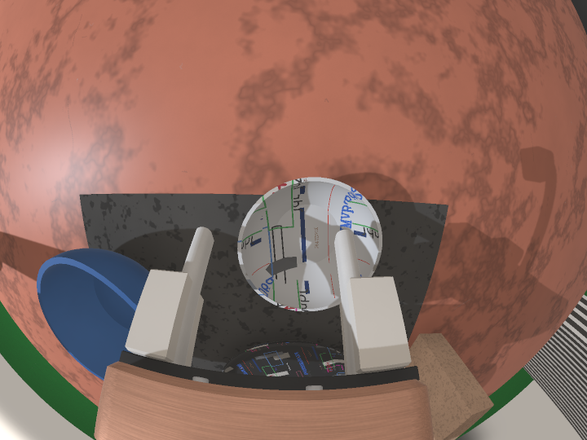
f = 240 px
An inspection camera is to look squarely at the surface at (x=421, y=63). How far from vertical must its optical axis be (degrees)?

0°

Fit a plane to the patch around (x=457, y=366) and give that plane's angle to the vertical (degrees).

0°

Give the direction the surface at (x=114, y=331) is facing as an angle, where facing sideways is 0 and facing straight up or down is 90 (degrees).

35°

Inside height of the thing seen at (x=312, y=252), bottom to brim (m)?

0.027m

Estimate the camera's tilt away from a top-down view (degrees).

17°

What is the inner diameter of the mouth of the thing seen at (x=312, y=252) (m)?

0.080m

